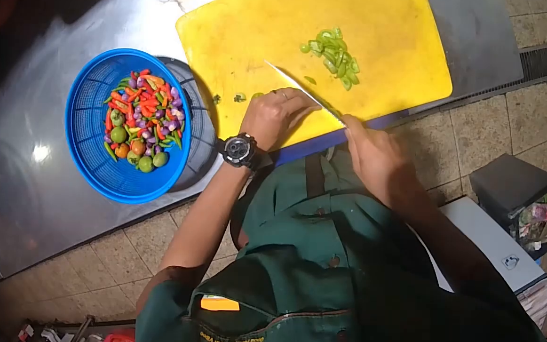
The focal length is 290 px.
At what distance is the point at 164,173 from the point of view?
1.719ft

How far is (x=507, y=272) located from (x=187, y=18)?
125.3 cm

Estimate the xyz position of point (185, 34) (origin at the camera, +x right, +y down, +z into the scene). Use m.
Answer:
(-0.161, -0.245, 0.463)

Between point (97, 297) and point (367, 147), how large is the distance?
2358 mm

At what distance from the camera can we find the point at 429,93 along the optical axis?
0.457m

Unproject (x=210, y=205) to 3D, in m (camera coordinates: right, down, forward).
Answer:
(-0.091, 0.049, 0.407)

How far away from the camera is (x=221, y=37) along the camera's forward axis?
464mm

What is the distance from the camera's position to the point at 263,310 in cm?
23.8

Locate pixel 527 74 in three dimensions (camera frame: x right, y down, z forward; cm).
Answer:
(138.8, -57.2, 107.0)

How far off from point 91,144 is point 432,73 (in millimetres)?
671

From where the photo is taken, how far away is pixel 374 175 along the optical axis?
1.196 ft

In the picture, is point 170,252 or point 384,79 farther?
point 384,79

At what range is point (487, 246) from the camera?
87.5 cm

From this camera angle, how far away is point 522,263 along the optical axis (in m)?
0.757

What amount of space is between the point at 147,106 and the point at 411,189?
47.5cm

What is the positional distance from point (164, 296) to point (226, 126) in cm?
31.6

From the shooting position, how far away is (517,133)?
1183 millimetres

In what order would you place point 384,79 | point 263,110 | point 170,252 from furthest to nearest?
point 384,79 > point 263,110 > point 170,252

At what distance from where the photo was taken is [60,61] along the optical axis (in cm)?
50.2

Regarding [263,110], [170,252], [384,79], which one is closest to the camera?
[170,252]

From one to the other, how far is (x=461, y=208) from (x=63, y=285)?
9.620ft

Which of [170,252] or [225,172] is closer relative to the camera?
[170,252]
